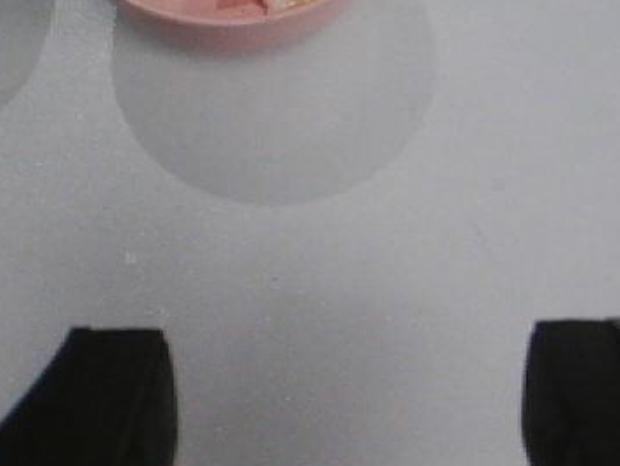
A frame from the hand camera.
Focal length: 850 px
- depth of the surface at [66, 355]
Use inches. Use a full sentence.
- From the viewpoint of this photo, the surface at [66, 355] is 4.0 in away.
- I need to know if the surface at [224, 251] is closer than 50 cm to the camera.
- yes
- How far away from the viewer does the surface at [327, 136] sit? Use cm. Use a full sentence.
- The surface at [327, 136] is at a depth of 34.6 cm.
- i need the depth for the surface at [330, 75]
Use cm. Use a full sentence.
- The camera is separated from the surface at [330, 75] by 35.4 cm.
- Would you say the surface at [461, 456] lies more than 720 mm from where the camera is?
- no
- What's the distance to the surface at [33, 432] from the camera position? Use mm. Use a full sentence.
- From the viewpoint of this photo, the surface at [33, 432] is 89 mm away.
